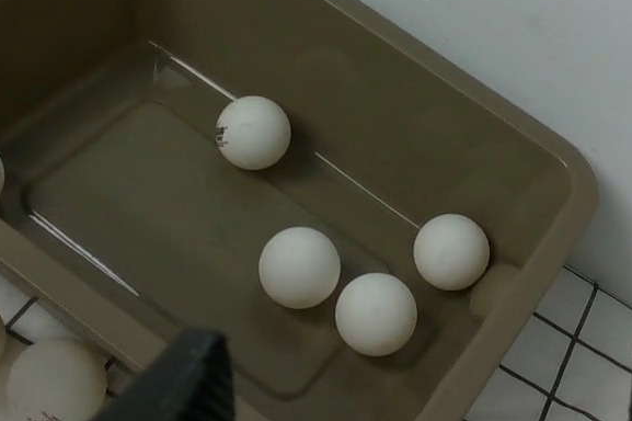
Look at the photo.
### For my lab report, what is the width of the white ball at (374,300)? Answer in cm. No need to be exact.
4 centimeters.

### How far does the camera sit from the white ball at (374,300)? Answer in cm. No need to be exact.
48 centimeters.

